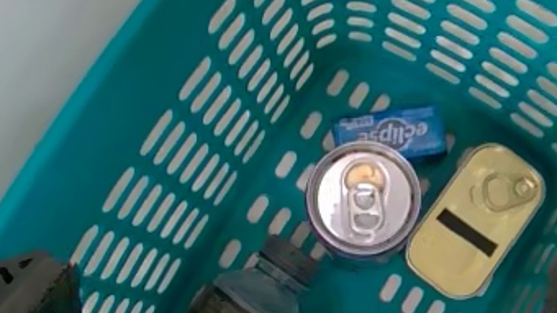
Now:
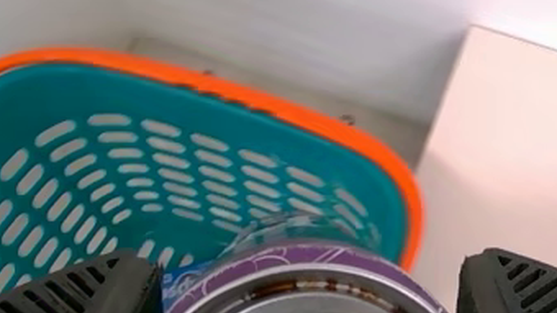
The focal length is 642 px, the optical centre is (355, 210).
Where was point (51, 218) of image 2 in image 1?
[272, 37]
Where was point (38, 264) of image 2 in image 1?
[250, 87]
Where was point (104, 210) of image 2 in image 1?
[313, 32]
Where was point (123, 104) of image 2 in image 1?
out of view
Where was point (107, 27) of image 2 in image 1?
out of view
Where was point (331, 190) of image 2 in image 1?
out of view
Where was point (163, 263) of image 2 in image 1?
[352, 103]
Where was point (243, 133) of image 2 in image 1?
out of view
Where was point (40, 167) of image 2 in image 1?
out of view
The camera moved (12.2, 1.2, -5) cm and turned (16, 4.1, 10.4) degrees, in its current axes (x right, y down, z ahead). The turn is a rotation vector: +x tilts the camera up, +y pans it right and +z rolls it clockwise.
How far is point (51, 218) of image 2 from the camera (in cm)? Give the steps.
Same point in image 1: (272, 37)
Lens distortion: small
Without the rotation = (272, 37) rotated by (-16, -4.1, -10.4) degrees = (215, 240)
Disparity in x = 215 - 51 = 164 px
Pixels from centre = 215 - 355 = -140 px
Depth = (focal length × move right - pixels from centre × move ahead) / disparity = (642 × 12.2 - (-140) × (-5)) / 164 = (7832.4 - 700) / 164 = 7132.4 / 164 = 43.5 cm
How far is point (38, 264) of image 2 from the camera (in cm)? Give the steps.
Same point in image 1: (250, 87)
Lens distortion: small
Without the rotation = (250, 87) rotated by (-16, -4.1, -10.4) degrees = (199, 292)
Disparity in x = 199 - 38 = 161 px
Pixels from centre = 199 - 355 = -156 px
Depth = (focal length × move right - pixels from centre × move ahead) / disparity = (642 × 12.2 - (-156) × (-5)) / 161 = (7832.4 - 780) / 161 = 7052.4 / 161 = 43.8 cm
